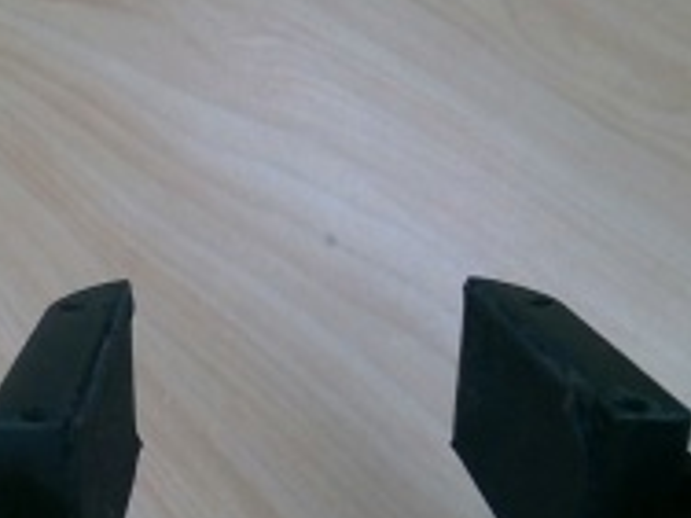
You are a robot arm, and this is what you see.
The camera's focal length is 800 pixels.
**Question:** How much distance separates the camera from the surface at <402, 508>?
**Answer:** 22.7 centimeters

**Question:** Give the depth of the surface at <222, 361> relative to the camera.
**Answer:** 24.5 centimeters

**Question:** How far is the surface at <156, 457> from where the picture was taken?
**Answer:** 23.0 centimeters

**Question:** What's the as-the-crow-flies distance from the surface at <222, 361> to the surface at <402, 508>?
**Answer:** 6.9 centimeters

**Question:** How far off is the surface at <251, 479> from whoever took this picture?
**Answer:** 22.9 centimeters

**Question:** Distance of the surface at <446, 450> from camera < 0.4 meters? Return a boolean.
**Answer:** true

